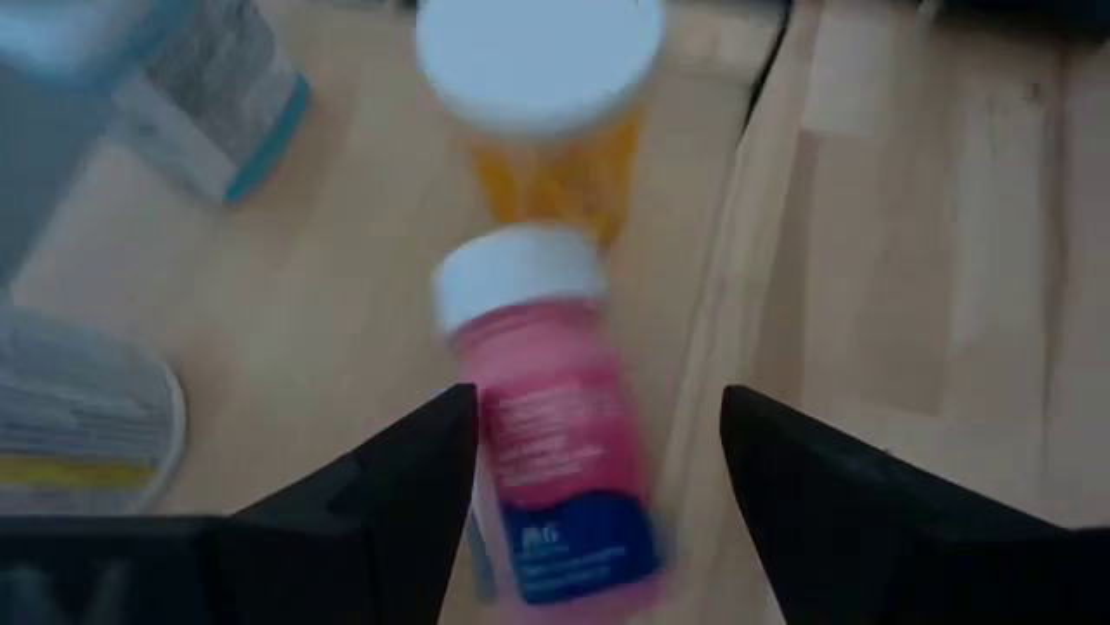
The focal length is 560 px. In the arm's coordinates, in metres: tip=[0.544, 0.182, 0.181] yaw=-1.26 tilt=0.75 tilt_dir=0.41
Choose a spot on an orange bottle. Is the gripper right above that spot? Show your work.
Orange bottle: pixel (541, 105)
Where the gripper would land: (610, 415)
Gap right in the picture: about -0.009 m
Gap up in the picture: about 0.043 m
Picture right, in the arm's axes = (cos(yaw), sin(yaw)) = (cos(-1.26), sin(-1.26)) = (0.306, -0.952)
Picture up, in the arm's axes = (-sin(yaw), cos(yaw)) = (0.952, 0.306)
Move = gap right * picture right + gap up * picture up = -0.009 * (0.306, -0.952) + 0.043 * (0.952, 0.306) = (0.038, 0.022) m
New position = tip + move = (0.544, 0.182) + (0.038, 0.022) = (0.582, 0.204) m
Length of the move = sqrt(0.038^2 + 0.022^2) = 0.044 m
Lined up (within 0.02 m)? 0.044 >= 0.02, so no
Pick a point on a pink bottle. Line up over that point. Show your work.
Pink bottle: pixel (552, 426)
Where the gripper would land: (610, 415)
Gap right in the picture: about -0.011 m
Gap up in the picture: about -0.004 m
Picture right, in the arm's axes = (cos(yaw), sin(yaw)) = (cos(-1.26), sin(-1.26)) = (0.306, -0.952)
Picture up, in the arm's axes = (-sin(yaw), cos(yaw)) = (0.952, 0.306)
Move = gap right * picture right + gap up * picture up = -0.011 * (0.306, -0.952) + (-0.004) * (0.952, 0.306) = (-0.007, 0.009) m
New position = tip + move = (0.544, 0.182) + (-0.007, 0.009) = (0.537, 0.191) m
Length of the move = sqrt((-0.007)^2 + 0.009^2) = 0.011 m
Already lined up (within 0.02 m)? 0.011 < 0.02, so yes
